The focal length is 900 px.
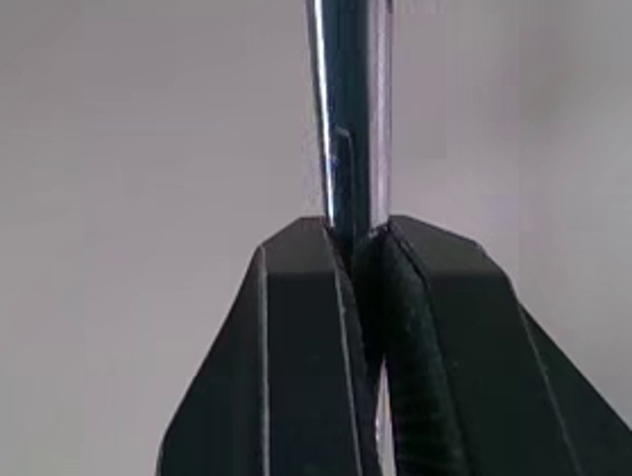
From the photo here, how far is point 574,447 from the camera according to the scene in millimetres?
67

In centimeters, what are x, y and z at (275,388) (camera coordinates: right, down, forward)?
(-0.3, 1.1, 6.9)

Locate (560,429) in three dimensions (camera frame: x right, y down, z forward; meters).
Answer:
(0.017, 0.014, 0.067)

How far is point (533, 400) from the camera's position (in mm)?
69

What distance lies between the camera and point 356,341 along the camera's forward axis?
0.073 m

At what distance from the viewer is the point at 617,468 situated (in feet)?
0.219

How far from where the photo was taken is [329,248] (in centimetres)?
8.5

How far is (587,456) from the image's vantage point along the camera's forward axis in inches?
2.61

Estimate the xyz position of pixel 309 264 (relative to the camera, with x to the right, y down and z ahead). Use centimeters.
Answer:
(-0.1, 0.2, 8.2)

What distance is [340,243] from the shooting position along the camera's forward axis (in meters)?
0.090

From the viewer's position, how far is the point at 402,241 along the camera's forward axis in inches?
3.43

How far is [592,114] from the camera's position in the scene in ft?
0.483
